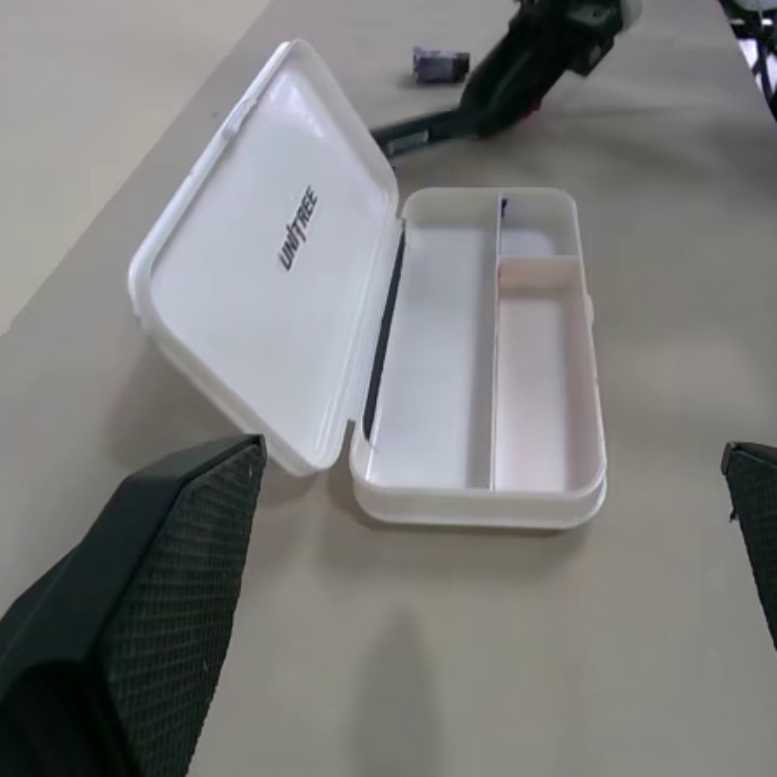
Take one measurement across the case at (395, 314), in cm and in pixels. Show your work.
Physical size ≈ 15.3 cm
Opposite edges: (179, 189), (602, 434)
Size in the image = √((602 − 179)² + (434 − 189)²) = 489 px
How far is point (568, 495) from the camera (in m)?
0.21
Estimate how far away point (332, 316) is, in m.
0.26
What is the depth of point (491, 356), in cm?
28.1
